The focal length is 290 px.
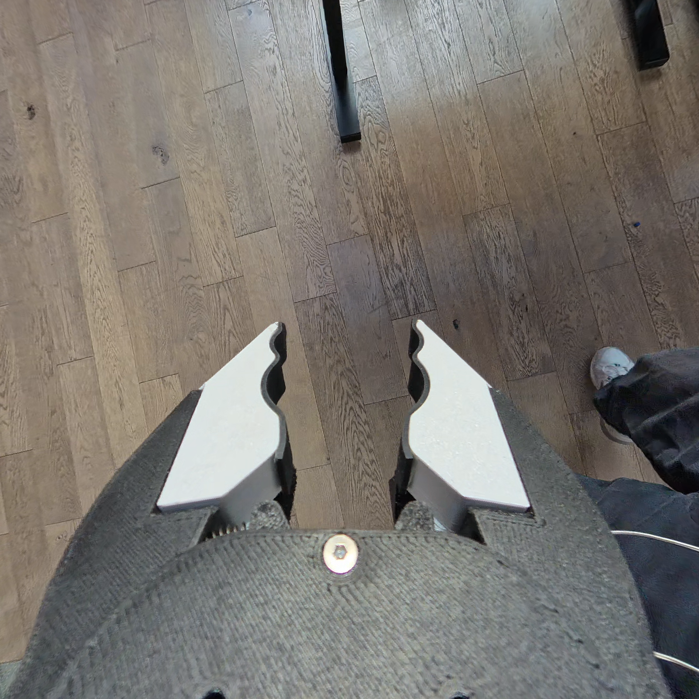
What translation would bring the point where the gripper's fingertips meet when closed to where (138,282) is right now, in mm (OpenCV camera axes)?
(-826, -248, 998)

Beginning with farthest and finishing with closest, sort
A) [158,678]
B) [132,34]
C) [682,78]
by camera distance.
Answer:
[132,34], [682,78], [158,678]

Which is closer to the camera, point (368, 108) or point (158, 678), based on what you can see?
point (158, 678)

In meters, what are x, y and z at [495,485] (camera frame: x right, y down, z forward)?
(0.032, 0.030, 0.064)

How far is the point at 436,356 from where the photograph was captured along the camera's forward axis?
106mm

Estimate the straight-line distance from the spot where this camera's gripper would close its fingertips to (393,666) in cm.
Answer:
12.7

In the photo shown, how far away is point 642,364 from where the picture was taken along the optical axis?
1.312 feet

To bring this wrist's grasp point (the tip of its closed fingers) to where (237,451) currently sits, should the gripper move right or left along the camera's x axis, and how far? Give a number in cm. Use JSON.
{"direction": "left", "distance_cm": 2.7}

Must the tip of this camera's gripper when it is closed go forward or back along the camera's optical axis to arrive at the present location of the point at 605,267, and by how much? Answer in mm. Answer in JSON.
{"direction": "forward", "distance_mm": 837}

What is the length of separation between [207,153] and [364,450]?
4.217 ft

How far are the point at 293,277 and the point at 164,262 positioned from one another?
0.521m

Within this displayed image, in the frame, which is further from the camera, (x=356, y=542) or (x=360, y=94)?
(x=360, y=94)

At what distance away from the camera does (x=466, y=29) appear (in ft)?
3.495

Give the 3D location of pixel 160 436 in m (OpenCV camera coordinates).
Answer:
(-0.049, 0.023, 0.077)

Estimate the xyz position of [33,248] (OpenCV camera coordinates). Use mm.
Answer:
(-1294, -412, 1202)

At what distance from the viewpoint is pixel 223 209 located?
113.0 centimetres

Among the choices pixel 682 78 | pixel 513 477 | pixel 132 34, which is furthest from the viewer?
pixel 132 34

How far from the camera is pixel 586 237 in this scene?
3.277 ft

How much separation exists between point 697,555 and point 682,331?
110.2 centimetres

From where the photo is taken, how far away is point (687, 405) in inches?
12.60

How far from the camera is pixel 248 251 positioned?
111.3 centimetres

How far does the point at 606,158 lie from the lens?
100.2cm

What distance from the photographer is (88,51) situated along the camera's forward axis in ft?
3.984

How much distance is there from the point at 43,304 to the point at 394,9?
178.0cm

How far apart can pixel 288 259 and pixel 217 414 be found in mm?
1092

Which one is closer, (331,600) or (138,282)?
(331,600)

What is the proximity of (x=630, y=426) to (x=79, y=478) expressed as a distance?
1.679 meters
